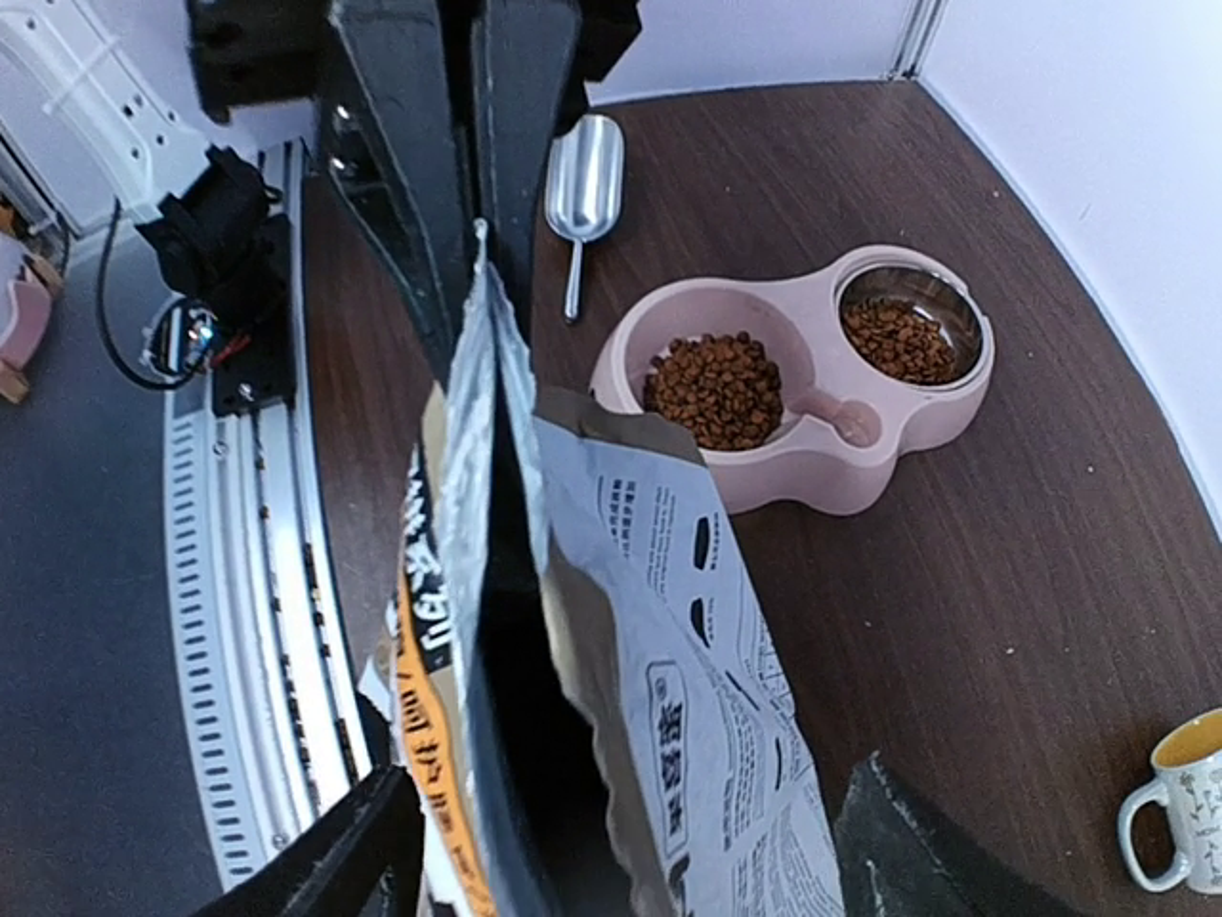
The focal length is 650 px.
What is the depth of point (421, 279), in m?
0.119
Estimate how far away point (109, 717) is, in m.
0.328
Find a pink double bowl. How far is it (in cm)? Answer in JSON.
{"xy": [850, 419], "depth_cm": 40.0}
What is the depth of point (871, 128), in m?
0.588
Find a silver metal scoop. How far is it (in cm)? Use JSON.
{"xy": [587, 157], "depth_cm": 46.5}
